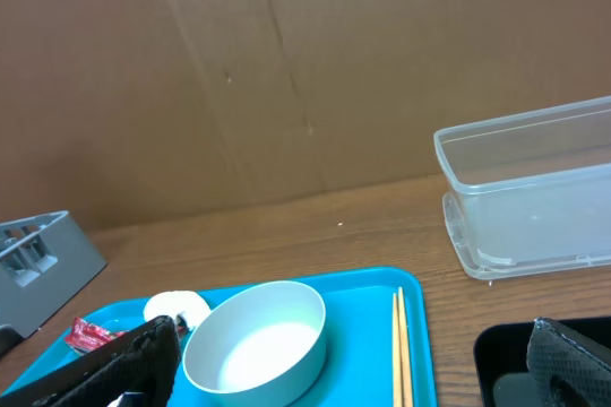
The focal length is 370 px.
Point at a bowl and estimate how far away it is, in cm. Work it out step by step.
Pixel: (254, 357)
Endpoints: (187, 344), (325, 344)
Size in the image = 325 - 187 = 138 px
Physical size ≈ 11.7 cm
Depth = focal length · physical size / size in the image = 370 · 11.7 / 138 = 31.4 cm
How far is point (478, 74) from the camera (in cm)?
54.4
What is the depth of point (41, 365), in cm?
38.1
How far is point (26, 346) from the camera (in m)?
0.446
